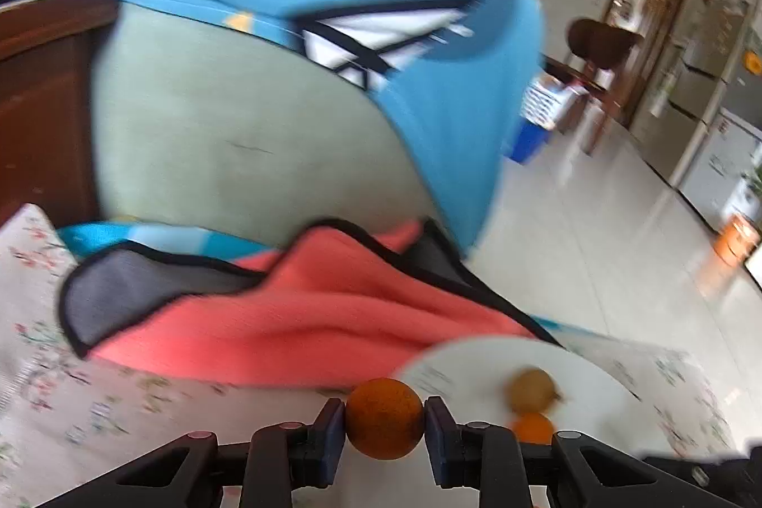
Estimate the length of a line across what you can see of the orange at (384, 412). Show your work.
Actual span ≈ 2.8 cm
Opposite edges: (384, 378), (384, 459)
Span in the image = 459 − 378 = 81 px
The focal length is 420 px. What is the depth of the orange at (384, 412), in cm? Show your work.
Distance from the camera = focal length × actual span ÷ span in the image = 420 × 2.8 ÷ 81 = 14.5 cm
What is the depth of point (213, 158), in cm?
26.3
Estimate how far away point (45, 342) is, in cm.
18.1
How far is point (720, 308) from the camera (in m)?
1.27
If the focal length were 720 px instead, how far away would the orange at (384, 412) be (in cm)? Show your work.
Distance from the camera = focal length × actual span ÷ span in the image = 720 × 2.8 ÷ 81 = 24.9 cm
